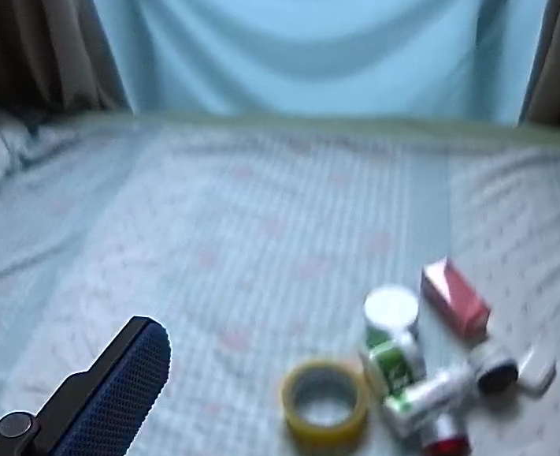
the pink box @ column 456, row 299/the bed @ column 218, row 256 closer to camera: The pink box.
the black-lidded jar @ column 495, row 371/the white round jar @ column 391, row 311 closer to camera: The black-lidded jar.
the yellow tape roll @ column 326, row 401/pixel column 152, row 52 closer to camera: The yellow tape roll @ column 326, row 401.
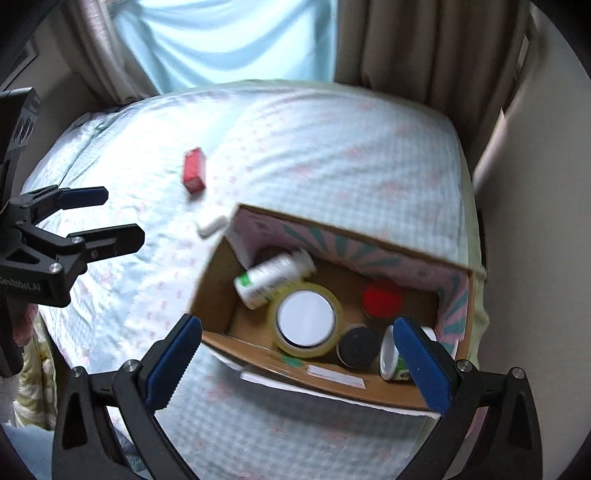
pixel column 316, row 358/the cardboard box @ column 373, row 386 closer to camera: The cardboard box @ column 373, row 386.
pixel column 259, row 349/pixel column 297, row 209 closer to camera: Pixel column 259, row 349.
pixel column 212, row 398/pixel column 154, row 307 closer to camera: Pixel column 212, row 398.
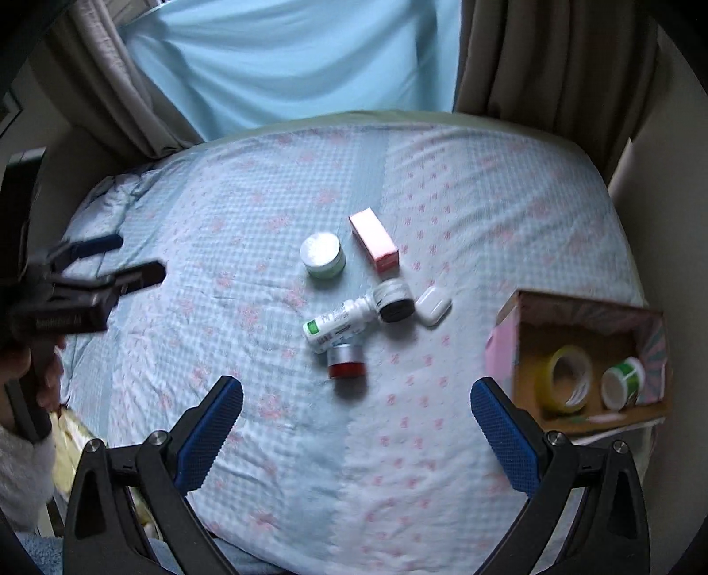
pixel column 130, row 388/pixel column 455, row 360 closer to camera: Pixel column 455, row 360.
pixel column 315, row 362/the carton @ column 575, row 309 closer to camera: The carton @ column 575, row 309.
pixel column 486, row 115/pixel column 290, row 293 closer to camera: Pixel column 290, row 293.
